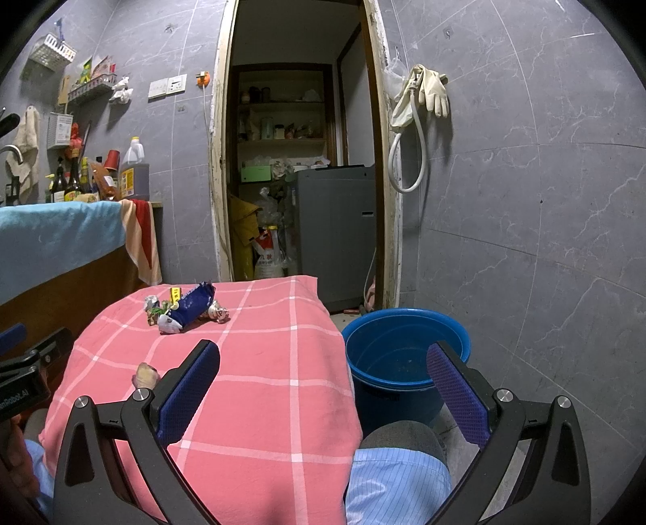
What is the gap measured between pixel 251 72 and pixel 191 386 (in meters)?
2.58

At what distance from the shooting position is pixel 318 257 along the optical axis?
1.36 meters

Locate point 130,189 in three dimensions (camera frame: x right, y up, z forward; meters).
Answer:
(-0.620, 0.258, 0.603)

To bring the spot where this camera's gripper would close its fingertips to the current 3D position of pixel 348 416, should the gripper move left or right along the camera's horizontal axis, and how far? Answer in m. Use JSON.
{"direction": "right", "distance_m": 0.031}

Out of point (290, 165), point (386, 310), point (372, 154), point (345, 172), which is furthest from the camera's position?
point (290, 165)

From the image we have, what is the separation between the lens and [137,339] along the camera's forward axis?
310 mm

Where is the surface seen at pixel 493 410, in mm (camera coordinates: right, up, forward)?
(55, -45, 55)

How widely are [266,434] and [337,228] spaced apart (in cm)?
122.0

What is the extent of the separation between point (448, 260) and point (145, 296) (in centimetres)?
97.3

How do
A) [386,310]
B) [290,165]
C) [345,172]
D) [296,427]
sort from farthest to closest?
1. [290,165]
2. [345,172]
3. [386,310]
4. [296,427]

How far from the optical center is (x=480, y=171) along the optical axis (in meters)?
0.62

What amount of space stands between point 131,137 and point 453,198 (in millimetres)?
1281

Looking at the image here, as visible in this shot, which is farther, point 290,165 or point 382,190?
point 290,165

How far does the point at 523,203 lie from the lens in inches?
19.07

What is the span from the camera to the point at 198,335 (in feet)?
1.11

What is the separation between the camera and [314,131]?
2013 mm

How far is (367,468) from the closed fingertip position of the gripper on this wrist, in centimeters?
15.8

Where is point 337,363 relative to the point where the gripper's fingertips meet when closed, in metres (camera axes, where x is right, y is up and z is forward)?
(0.022, -0.093, 0.193)

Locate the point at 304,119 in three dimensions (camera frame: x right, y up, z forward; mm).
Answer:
(-151, 1362, 1969)

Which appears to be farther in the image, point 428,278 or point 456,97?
point 428,278

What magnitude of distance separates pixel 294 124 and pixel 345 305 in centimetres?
164.8

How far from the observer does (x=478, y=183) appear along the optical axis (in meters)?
0.65

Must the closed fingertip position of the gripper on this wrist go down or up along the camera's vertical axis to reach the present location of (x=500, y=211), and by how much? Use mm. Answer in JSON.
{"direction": "up", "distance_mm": 203}

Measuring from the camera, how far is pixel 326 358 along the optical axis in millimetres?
319

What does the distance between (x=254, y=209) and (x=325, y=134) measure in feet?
3.18

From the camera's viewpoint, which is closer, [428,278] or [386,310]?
[386,310]

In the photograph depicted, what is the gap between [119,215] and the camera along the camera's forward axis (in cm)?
48.0
